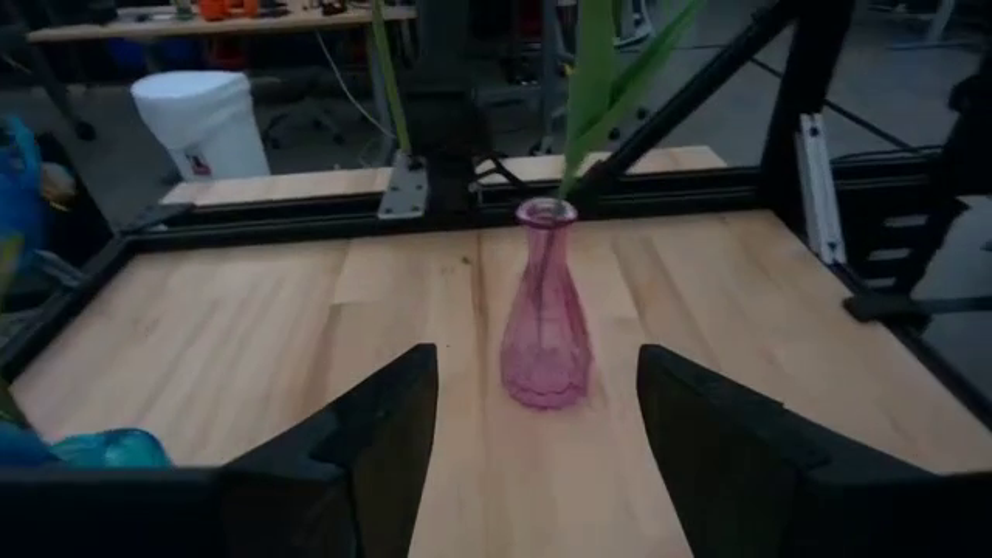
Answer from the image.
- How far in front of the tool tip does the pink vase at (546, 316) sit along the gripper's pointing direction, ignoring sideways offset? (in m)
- 0.199 m.
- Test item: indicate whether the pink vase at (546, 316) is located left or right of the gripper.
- Right.
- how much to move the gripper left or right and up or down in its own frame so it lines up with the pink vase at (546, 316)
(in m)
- 0.019 m to the right; 0.075 m down.
